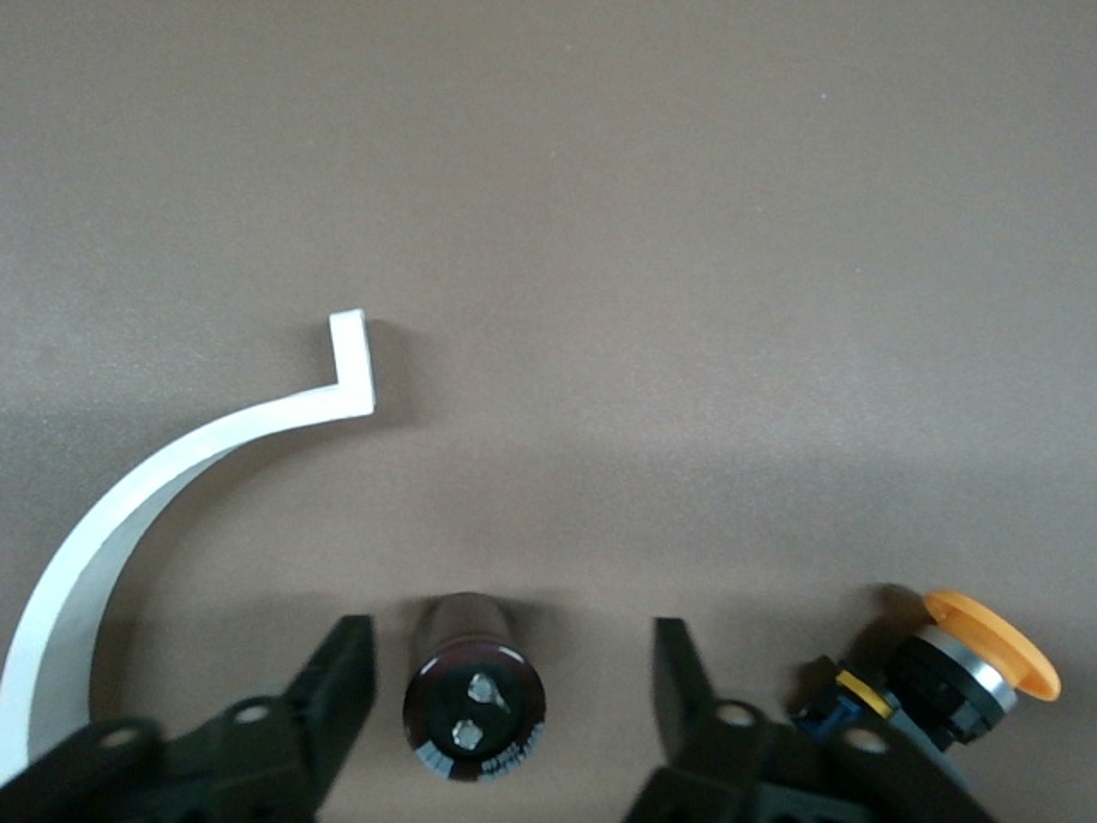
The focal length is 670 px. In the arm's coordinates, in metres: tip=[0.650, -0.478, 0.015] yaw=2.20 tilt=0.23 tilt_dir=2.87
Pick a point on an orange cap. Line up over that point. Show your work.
Orange cap: at (995, 642)
Spot straight below the gripper: (512, 670)
Gap right in the image ~ 0.137 m
Gap up in the image ~ -0.003 m
Image right, in the arm's axes = (cos(yaw), sin(yaw)) = (cos(2.20), sin(2.20)) = (-0.589, 0.808)
Image up, in the arm's axes = (-sin(yaw), cos(yaw)) = (-0.808, -0.589)
Move = gap right * image right + gap up * image up = 0.137 * (-0.589, 0.808) + (-0.003) * (-0.808, -0.589) = (-0.078, 0.112) m
Target = tip + move = (0.650, -0.478) + (-0.078, 0.112) = (0.572, -0.366) m
Length of the move = sqrt((-0.078)**2 + 0.112**2) = 0.136 m
Lined up before the move (within 0.02 m)? 0.136 >= 0.02, so no
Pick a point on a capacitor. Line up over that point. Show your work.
Capacitor: at (477, 703)
Spot straight below the gripper: (512, 670)
Gap right in the image ~ -0.011 m
Gap up in the image ~ 0.003 m
Image right, in the arm's axes = (cos(yaw), sin(yaw)) = (cos(2.20), sin(2.20)) = (-0.589, 0.808)
Image up, in the arm's axes = (-sin(yaw), cos(yaw)) = (-0.808, -0.589)
Move = gap right * image right + gap up * image up = -0.011 * (-0.589, 0.808) + 0.003 * (-0.808, -0.589) = (0.004, -0.011) m
Target = tip + move = (0.650, -0.478) + (0.004, -0.011) = (0.654, -0.489) m
Length of the move = sqrt(0.004**2 + (-0.011)**2) = 0.012 m
Lined up before the move (within 0.02 m)? 0.012 < 0.02, so yes
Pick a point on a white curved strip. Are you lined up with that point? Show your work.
White curved strip: at (155, 498)
Spot straight below the gripper: (512, 670)
Gap right in the image ~ -0.081 m
Gap up in the image ~ 0.044 m
Image right, in the arm's axes = (cos(yaw), sin(yaw)) = (cos(2.20), sin(2.20)) = (-0.589, 0.808)
Image up, in the arm's axes = (-sin(yaw), cos(yaw)) = (-0.808, -0.589)
Move = gap right * image right + gap up * image up = -0.081 * (-0.589, 0.808) + 0.044 * (-0.808, -0.589) = (0.012, -0.091) m
Target = tip + move = (0.650, -0.478) + (0.012, -0.091) = (0.662, -0.569) m
Length of the move = sqrt(0.012**2 + (-0.091)**2) = 0.092 m
Lined up (within 0.02 m)? 0.092 >= 0.02, so no
